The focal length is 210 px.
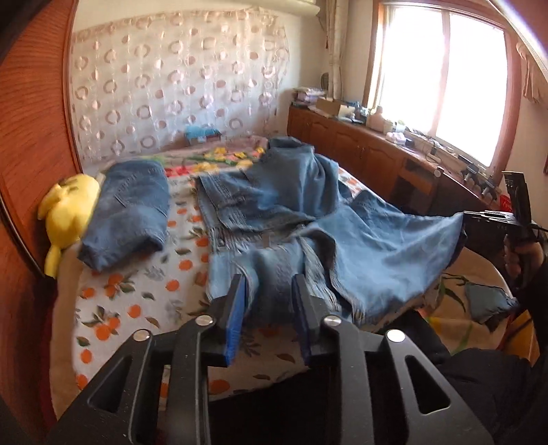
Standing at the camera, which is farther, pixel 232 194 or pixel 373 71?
pixel 373 71

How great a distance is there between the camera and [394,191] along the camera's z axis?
1.333 meters

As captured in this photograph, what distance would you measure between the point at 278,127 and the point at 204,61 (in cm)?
111.1

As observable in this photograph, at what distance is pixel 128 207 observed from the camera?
0.902 feet

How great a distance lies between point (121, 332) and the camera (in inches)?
7.29

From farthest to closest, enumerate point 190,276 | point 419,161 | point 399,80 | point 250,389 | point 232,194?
point 399,80
point 419,161
point 232,194
point 190,276
point 250,389

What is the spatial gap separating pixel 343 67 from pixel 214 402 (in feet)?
8.438

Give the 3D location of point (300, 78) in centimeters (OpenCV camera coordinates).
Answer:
(35.5, -171.1, 191.4)

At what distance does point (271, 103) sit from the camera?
1974 mm

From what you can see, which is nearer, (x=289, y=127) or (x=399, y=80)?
(x=399, y=80)

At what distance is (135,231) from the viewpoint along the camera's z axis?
0.806 feet

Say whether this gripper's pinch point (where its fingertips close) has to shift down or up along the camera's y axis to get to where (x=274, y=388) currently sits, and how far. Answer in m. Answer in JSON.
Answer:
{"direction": "down", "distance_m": 0.136}

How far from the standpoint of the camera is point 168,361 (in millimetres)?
62

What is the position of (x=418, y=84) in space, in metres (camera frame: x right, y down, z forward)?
(1.300, -1.274, 1.147)

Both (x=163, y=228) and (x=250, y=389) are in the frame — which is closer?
(x=250, y=389)

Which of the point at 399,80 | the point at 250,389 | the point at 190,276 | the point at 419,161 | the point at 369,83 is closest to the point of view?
the point at 250,389

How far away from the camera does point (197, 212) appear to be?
14.87 inches

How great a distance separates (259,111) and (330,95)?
78.1 centimetres

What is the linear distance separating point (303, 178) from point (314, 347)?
39.0 cm

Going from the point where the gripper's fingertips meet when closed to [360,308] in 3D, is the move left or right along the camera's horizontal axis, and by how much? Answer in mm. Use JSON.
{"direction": "right", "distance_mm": 92}

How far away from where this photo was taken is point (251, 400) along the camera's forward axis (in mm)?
172

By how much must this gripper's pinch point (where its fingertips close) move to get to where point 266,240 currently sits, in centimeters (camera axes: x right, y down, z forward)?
(-0.3, -2.0, 18.8)

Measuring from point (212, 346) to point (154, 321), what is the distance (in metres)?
0.195

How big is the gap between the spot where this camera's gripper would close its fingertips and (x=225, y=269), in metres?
0.145

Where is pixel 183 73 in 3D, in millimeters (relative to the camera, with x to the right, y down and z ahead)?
(-782, -1437, 1415)

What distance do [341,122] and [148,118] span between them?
1.742 meters

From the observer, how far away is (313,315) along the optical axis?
0.079 metres
